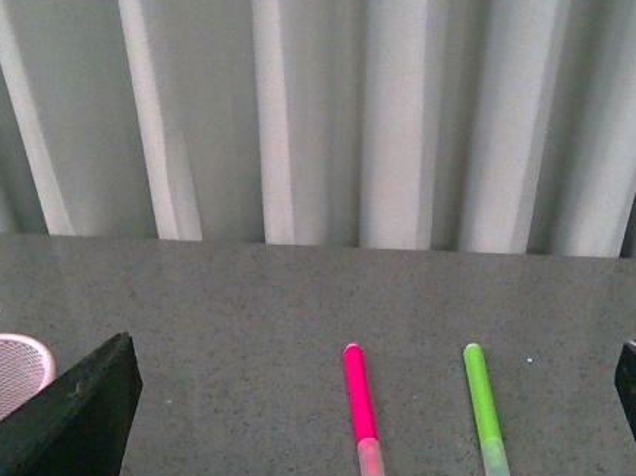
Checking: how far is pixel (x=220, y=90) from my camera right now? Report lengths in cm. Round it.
60 cm.
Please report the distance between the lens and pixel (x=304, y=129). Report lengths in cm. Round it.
59 cm.
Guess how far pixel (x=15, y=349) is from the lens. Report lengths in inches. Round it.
14 in.
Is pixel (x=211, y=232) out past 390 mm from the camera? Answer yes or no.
Yes.
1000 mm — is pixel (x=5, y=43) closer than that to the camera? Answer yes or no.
Yes.
